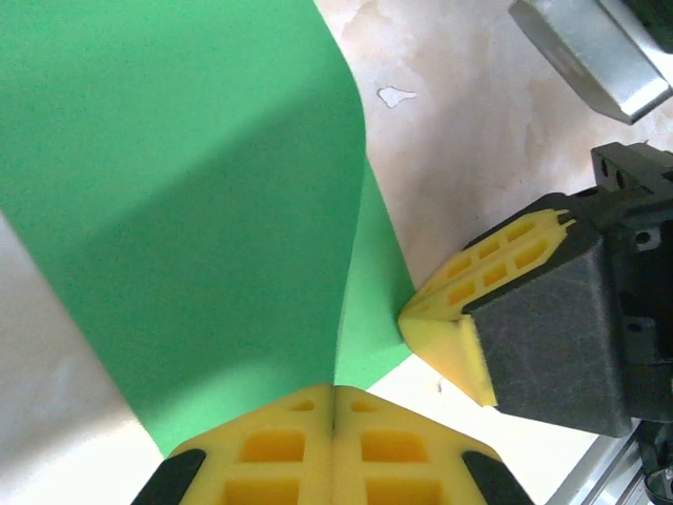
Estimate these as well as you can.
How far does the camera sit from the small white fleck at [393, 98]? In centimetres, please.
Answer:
roughly 14.3 cm
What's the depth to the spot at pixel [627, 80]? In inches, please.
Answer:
roughly 3.5 in
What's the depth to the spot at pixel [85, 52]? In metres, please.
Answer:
roughly 0.098 m
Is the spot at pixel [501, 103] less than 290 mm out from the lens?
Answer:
yes
